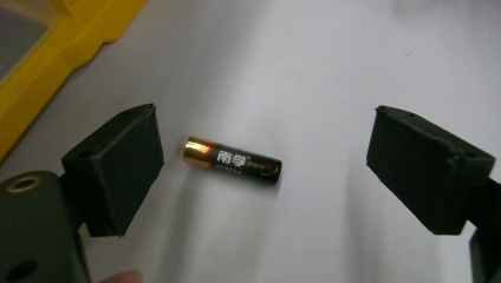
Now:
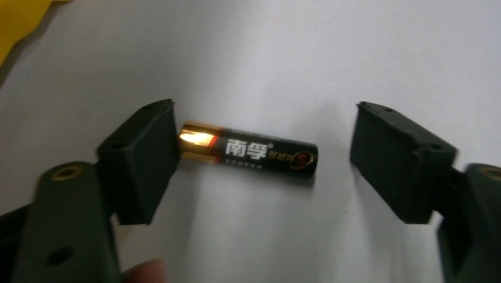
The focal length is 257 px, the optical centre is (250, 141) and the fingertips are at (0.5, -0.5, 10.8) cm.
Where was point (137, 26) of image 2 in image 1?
[160, 64]
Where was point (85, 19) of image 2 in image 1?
[122, 57]
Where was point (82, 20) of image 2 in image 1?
[119, 57]
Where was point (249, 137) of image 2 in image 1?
[234, 150]
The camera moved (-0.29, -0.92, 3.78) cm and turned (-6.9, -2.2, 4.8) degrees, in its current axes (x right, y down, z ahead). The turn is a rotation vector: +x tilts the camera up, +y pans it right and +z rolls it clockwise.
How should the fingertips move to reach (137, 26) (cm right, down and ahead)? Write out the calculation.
Same point in image 1: (160, 64)
Lens distortion: small
Corrected for the turn = (160, 64) rotated by (6.9, 2.2, -4.8) degrees = (160, 38)
Disparity in x = 160 - 137 = 23 px
Pixels from centre = 160 - 250 = -90 px
Depth = (focal length * move right - pixels from centre * move ahead) / disparity = (257 * (-0.29) - (-90) * 3.78) / 23 = (-74.53 - (-340.2)) / 23 = 265.67 / 23 = 11.6 cm
Right of the camera = (x - centre x) * depth / focal length = (137 - 250) * 11.6 / 257 = -5.1 cm
Down from the camera = (y - centre y) * depth / focal length = (26 - 141) * 11.6 / 257 = -5.2 cm
Offset = (right, down, depth) - fingertips = (-5.1, -5.2, 11.6) - (0.5, -0.5, 10.8) = (-5.6, -4.7, 0.8) cm
Would closing now pinch that exact spot? no
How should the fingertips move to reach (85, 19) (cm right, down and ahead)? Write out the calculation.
Same point in image 1: (122, 57)
Lens distortion: small
Corrected for the turn = (122, 57) rotated by (6.9, 2.2, -4.8) degrees = (121, 34)
Disparity in x = 121 - 85 = 36 px
Pixels from centre = 121 - 250 = -129 px
Depth = (focal length * move right - pixels from centre * move ahead) / disparity = (257 * (-0.29) - (-129) * 3.78) / 36 = (-74.53 - (-487.62)) / 36 = 413.09 / 36 = 11.5 cm
Right of the camera = (x - centre x) * depth / focal length = (85 - 250) * 11.5 / 257 = -7.4 cm
Down from the camera = (y - centre y) * depth / focal length = (19 - 141) * 11.5 / 257 = -5.5 cm
Offset = (right, down, depth) - fingertips = (-7.4, -5.5, 11.5) - (0.5, -0.5, 10.8) = (-7.9, -5.0, 0.7) cm
Would closing now pinch that exact spot? no
